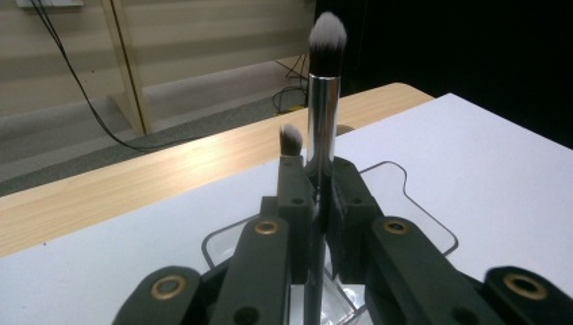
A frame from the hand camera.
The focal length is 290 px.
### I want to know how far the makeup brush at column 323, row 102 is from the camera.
The depth of the makeup brush at column 323, row 102 is 0.080 meters.

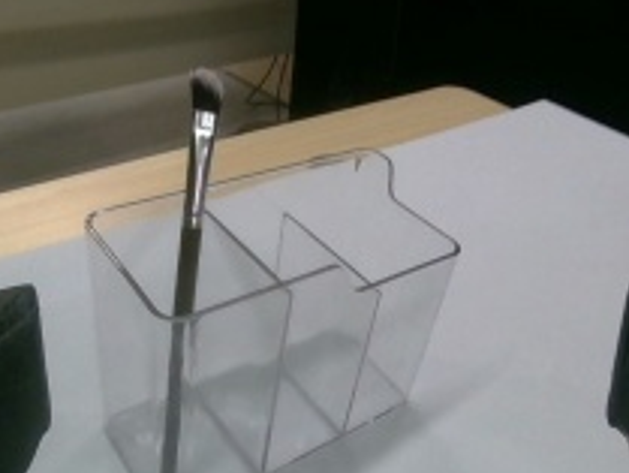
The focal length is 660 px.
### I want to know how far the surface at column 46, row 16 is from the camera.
The depth of the surface at column 46, row 16 is 1.386 meters.

